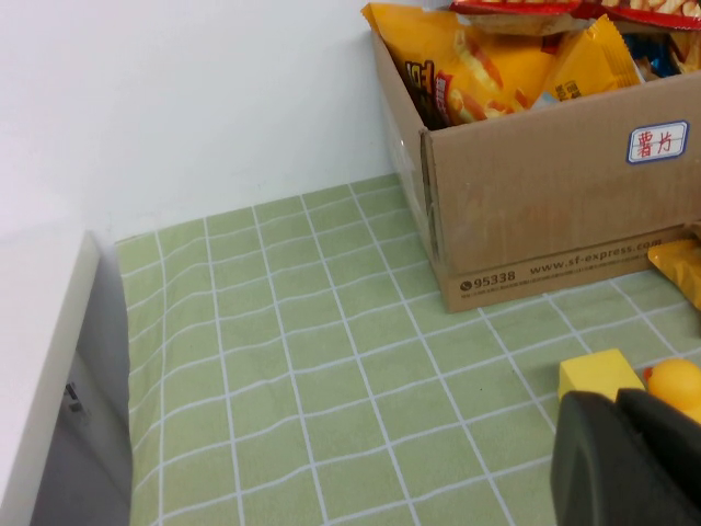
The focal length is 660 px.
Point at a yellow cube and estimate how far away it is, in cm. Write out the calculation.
Position in the image: (597, 375)
Edge pixels: (558, 387), (632, 370)
Size in pixels = sqrt((632 - 558)^2 + (387 - 370)^2) = 76 px
True size ≈ 4.6 cm
Distance from the camera = focal length * true size / size in pixels = 660 * 4.6 / 76 = 39.9 cm
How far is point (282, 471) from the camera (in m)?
0.43
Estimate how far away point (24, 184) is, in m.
0.65
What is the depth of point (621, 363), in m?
0.40
